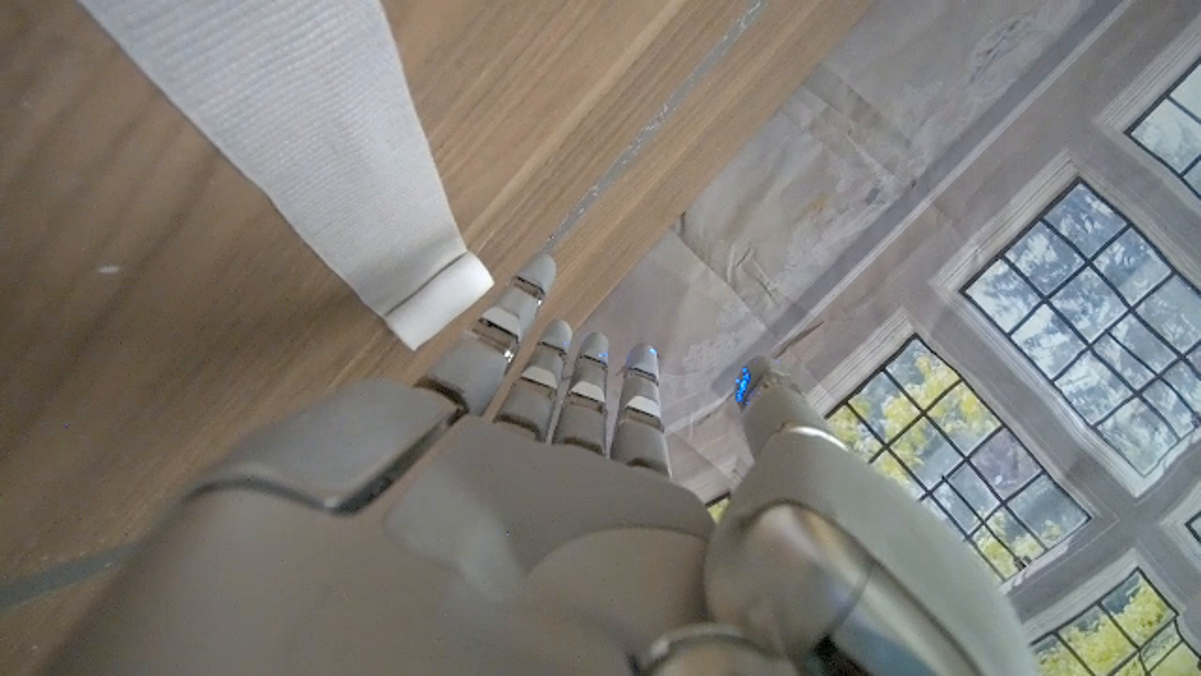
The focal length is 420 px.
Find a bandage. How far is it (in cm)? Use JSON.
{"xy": [303, 113], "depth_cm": 11.4}
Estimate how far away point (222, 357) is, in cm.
15.3
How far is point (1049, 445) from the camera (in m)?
0.47
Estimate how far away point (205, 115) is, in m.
0.10
